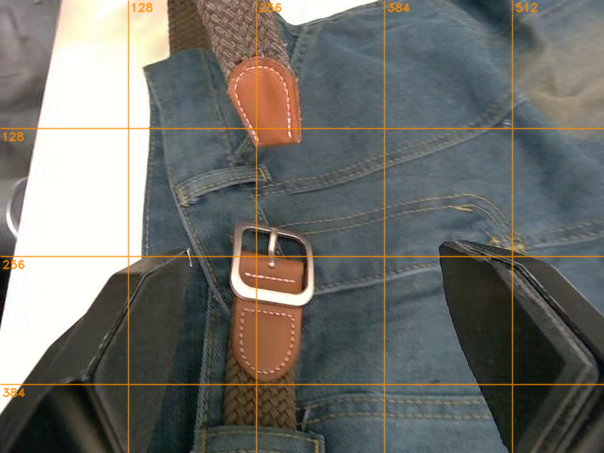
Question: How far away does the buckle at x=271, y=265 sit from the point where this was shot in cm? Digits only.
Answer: 15.4

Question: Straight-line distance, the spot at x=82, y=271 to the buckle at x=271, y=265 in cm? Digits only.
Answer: 9.9

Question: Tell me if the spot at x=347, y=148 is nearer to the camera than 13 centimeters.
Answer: No

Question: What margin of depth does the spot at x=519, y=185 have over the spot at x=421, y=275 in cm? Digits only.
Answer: 2.8

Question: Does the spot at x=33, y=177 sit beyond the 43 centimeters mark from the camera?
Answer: No

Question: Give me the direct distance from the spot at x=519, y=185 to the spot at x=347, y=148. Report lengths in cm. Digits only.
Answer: 9.6

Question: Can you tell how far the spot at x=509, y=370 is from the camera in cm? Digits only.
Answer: 7.0

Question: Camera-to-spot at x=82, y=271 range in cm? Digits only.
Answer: 18.1

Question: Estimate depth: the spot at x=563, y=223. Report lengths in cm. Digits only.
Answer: 19.3

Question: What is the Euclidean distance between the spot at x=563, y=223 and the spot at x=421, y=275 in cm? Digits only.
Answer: 8.8

